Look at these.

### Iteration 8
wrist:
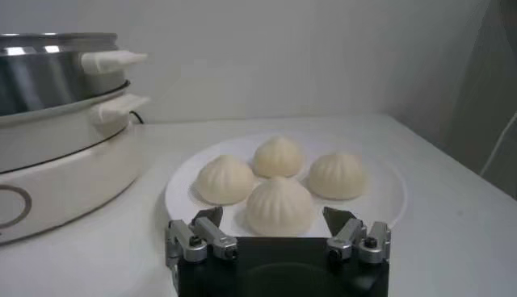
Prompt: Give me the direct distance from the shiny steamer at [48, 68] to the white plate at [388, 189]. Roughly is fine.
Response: 41 centimetres

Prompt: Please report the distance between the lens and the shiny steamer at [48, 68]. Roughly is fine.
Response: 27 centimetres


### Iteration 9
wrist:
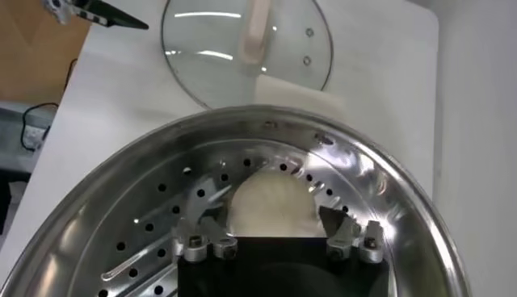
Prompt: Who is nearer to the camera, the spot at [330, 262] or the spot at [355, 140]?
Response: The spot at [330, 262]


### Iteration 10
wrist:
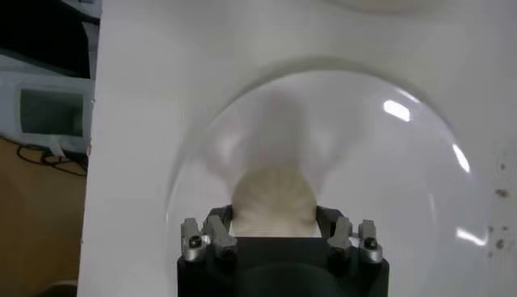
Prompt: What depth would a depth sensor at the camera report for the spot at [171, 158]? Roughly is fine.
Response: 27 centimetres

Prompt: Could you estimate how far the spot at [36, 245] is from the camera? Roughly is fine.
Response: 92 centimetres

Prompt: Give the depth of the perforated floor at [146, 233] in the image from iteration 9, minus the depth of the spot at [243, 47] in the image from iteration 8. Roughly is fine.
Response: -39 centimetres

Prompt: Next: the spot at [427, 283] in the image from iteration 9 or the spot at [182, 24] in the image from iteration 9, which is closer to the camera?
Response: The spot at [427, 283] in the image from iteration 9

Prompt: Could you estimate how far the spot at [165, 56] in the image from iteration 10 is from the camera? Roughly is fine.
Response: 27 centimetres

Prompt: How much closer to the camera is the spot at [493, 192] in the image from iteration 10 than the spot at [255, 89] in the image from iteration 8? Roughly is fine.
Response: 38 centimetres

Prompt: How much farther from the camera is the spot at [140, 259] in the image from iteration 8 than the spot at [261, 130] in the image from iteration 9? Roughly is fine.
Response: 4 centimetres

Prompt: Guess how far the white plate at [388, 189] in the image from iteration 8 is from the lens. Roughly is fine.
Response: 34 centimetres

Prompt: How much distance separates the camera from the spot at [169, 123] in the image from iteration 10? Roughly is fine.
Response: 27 centimetres

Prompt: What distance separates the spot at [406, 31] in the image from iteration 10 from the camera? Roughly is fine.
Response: 29 centimetres

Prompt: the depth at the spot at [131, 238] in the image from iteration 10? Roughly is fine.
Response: 26 centimetres

